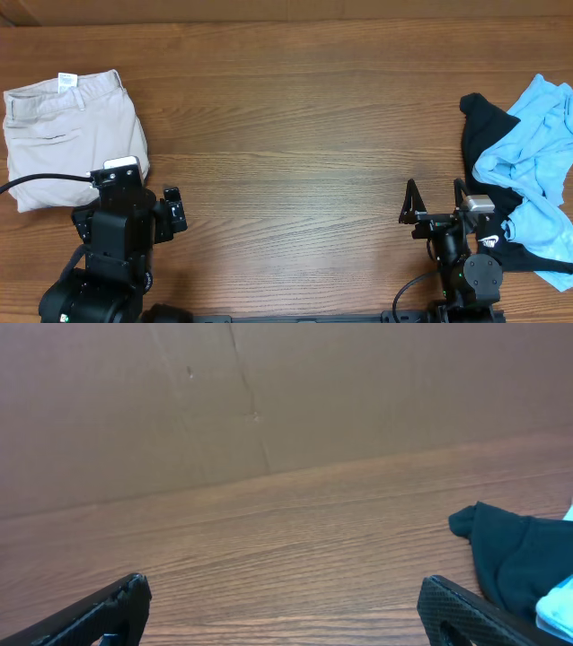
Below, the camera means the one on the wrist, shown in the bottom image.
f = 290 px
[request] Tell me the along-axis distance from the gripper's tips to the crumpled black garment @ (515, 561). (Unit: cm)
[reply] Close to 14cm.
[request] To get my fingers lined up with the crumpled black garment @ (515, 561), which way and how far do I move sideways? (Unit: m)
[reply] Approximately 0.21m right.
